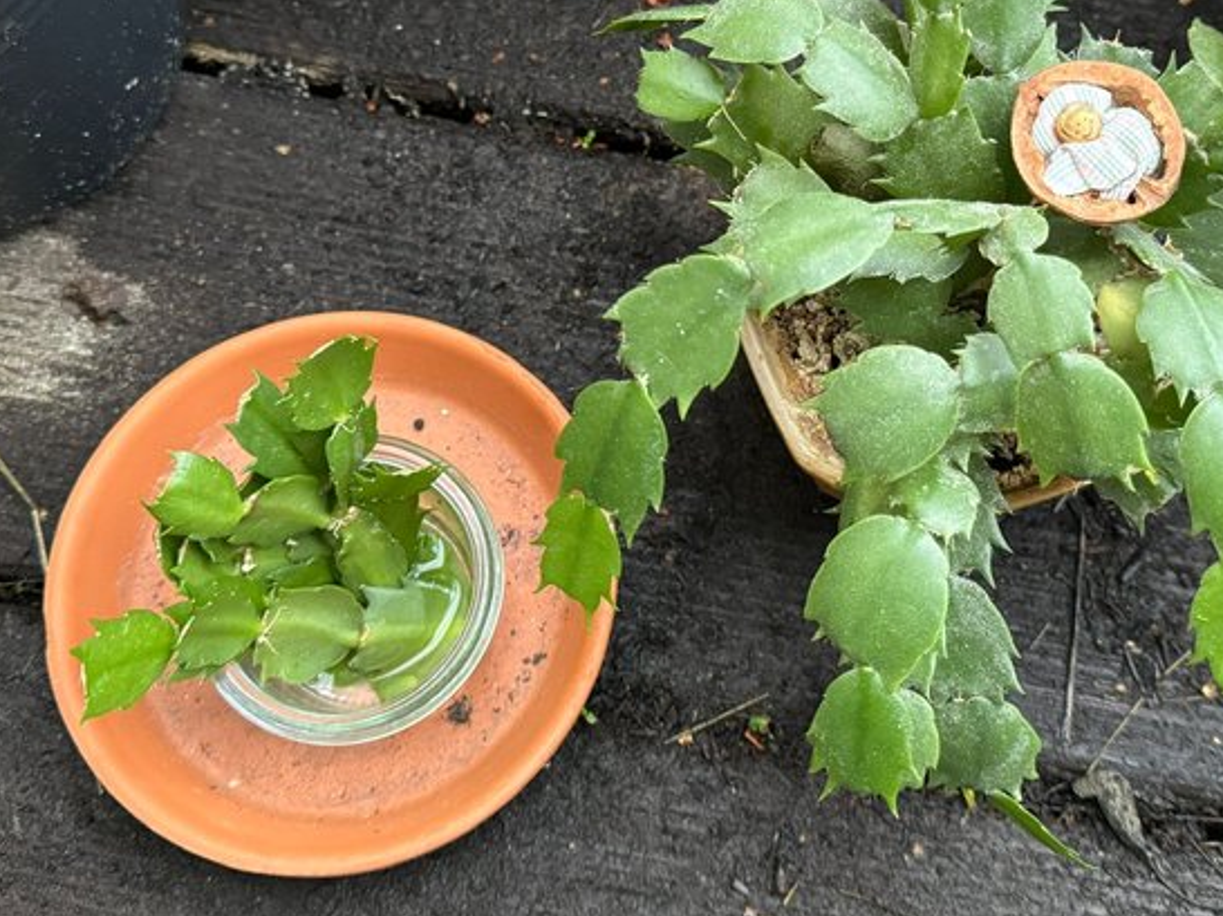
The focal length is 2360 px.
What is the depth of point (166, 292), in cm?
61.2
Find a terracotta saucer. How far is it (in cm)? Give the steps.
Pixel: (274, 773)
Endpoints: (220, 858), (453, 330)
Apparent span = sqrt((453 - 220)^2 + (858 - 330)^2) = 577 px
True span ≈ 13.5 cm
Distance = focal length * true span / apparent span = 2360 * 13.5 / 577 = 55.2 cm
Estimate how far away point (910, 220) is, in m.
0.46
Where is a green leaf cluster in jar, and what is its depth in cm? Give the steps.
Pixel: (299, 556)
Endpoints: (88, 717), (424, 453)
Apparent span = sqrt((424 - 88)^2 + (717 - 453)^2) = 427 px
True span ≈ 9.1 cm
Distance = focal length * true span / apparent span = 2360 * 9.1 / 427 = 50.3 cm
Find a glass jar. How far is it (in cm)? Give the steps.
Pixel: (419, 670)
Endpoints: (305, 742), (489, 516)
Apparent span = sqrt((489 - 305)^2 + (742 - 516)^2) = 291 px
True span ≈ 6.8 cm
Distance = focal length * true span / apparent span = 2360 * 6.8 / 291 = 55.1 cm
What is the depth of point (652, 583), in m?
0.59
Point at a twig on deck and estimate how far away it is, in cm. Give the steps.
Pixel: (1074, 632)
Endpoints: (1067, 740), (1080, 511)
Apparent span = sqrt((1080 - 1067)^2 + (740 - 511)^2) = 229 px
True span ≈ 5.7 cm
Distance = focal length * true span / apparent span = 2360 * 5.7 / 229 = 58.7 cm
